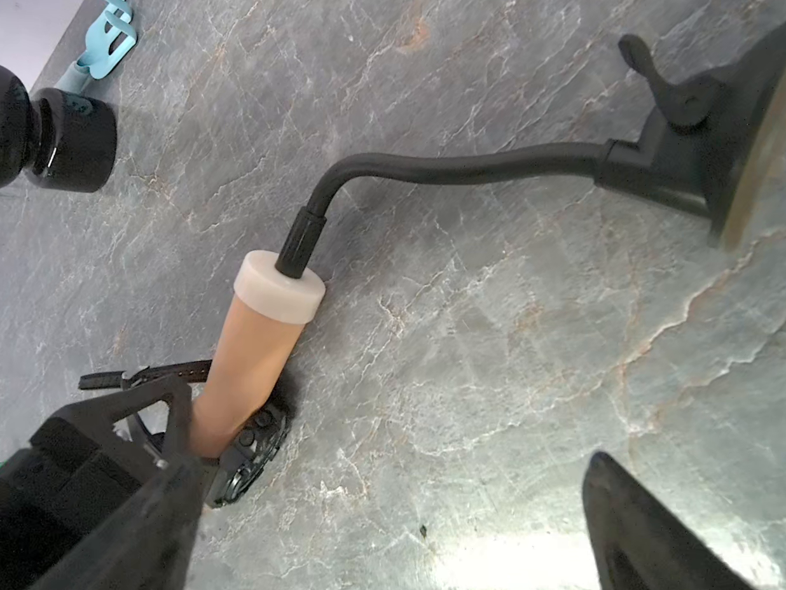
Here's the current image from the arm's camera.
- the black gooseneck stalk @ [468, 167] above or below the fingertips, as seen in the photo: Above
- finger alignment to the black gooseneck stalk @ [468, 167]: Right: 0.035 metres, up: 0.027 metres
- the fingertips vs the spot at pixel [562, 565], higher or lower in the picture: Higher
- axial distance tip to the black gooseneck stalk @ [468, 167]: 0.127 metres
